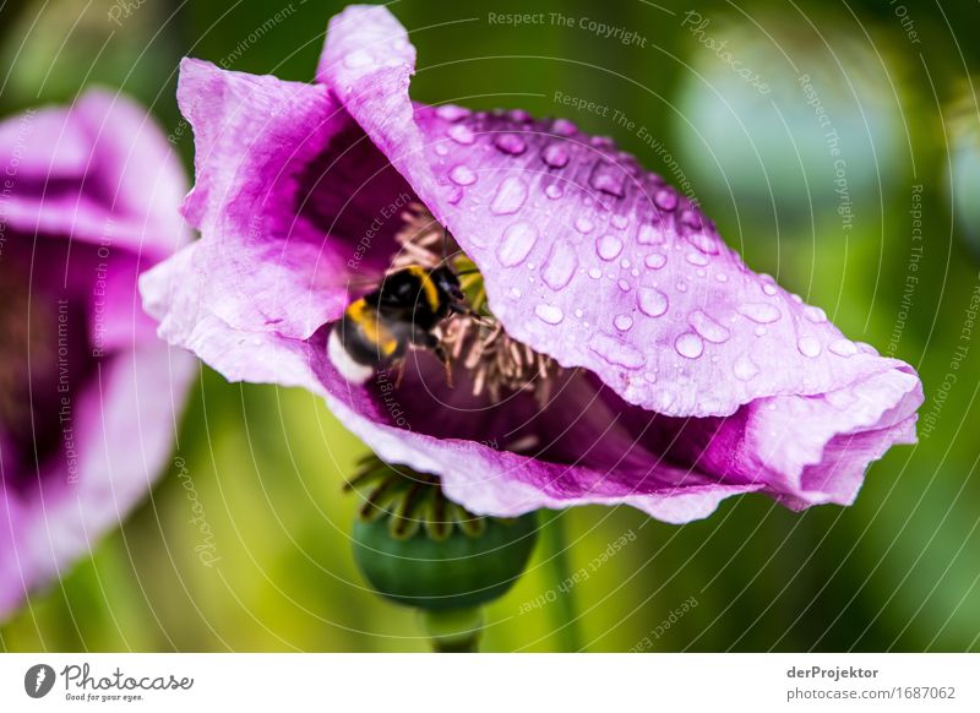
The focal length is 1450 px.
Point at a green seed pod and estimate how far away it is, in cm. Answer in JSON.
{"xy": [435, 544], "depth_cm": 18.9}
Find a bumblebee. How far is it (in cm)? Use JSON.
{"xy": [395, 321], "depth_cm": 19.4}
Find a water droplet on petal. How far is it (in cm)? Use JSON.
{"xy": [616, 350], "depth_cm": 17.2}
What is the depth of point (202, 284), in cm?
18.0
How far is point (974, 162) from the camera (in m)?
0.250
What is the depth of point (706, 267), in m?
0.183
